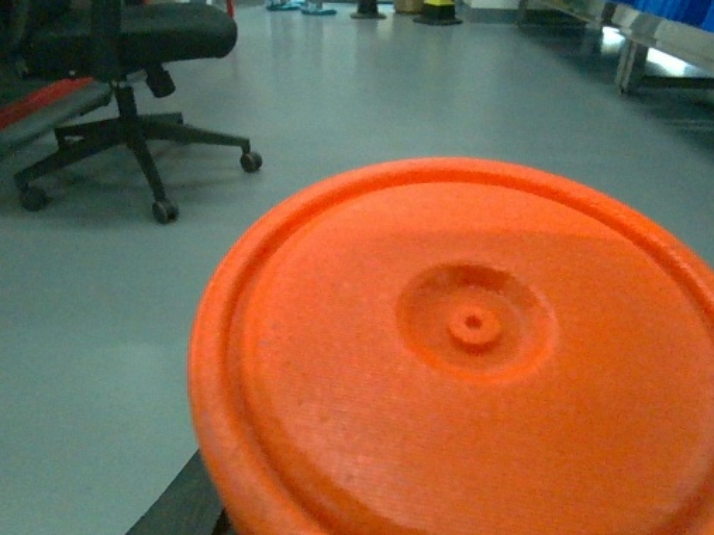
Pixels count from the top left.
Comparing point column 614, row 220 with point column 261, row 172, the object at greater depth is point column 261, row 172.
Point column 448, row 254 lies at roughly seven centimetres from the camera.
Point column 597, row 227 and point column 261, row 172 are one hundred sixty-seven centimetres apart.
